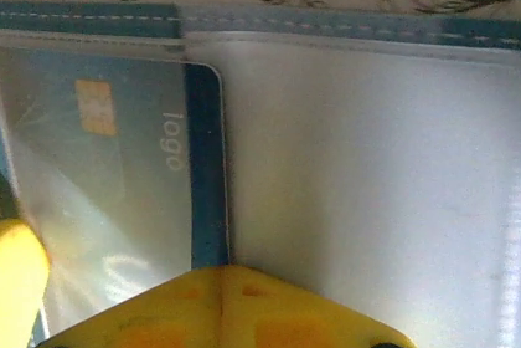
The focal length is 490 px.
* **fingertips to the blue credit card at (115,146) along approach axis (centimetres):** 1.4
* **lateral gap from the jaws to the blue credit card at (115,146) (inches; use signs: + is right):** -0.8
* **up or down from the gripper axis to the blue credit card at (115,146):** up
